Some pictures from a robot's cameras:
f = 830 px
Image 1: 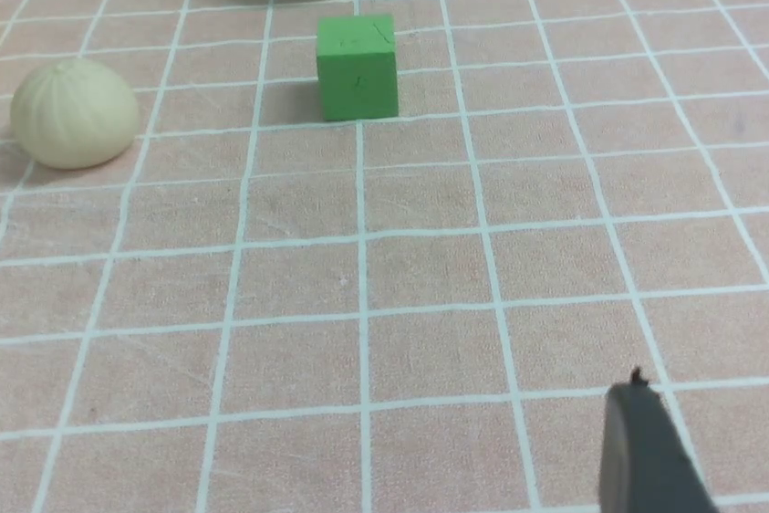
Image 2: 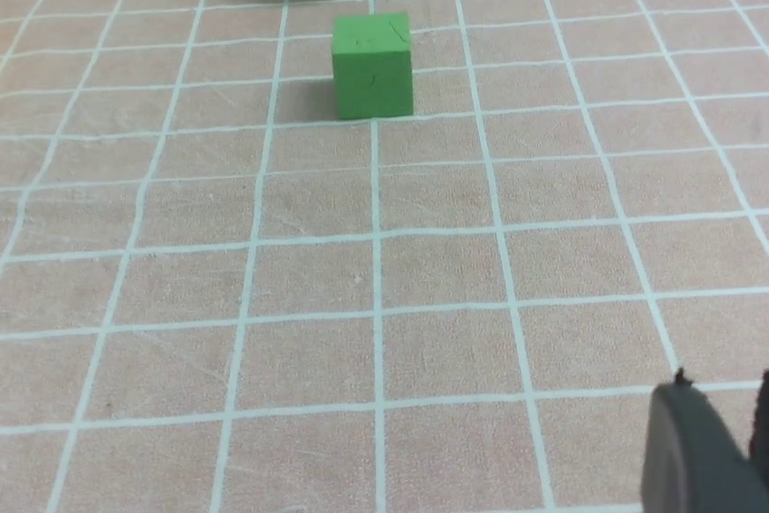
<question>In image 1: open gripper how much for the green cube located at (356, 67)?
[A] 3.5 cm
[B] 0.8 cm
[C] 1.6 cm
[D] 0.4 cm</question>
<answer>[A] 3.5 cm</answer>
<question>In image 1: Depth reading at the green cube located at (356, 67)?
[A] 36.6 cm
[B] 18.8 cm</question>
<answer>[A] 36.6 cm</answer>
